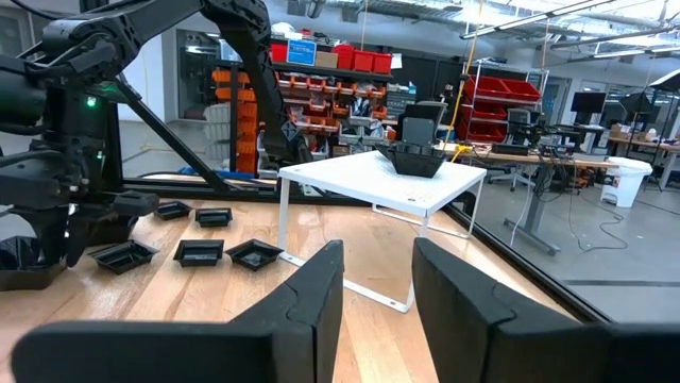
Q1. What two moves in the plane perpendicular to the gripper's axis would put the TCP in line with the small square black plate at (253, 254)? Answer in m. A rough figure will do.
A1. 0.14 meters left, 0.21 meters down

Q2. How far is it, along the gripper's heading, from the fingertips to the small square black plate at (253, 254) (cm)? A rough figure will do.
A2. 35 centimeters

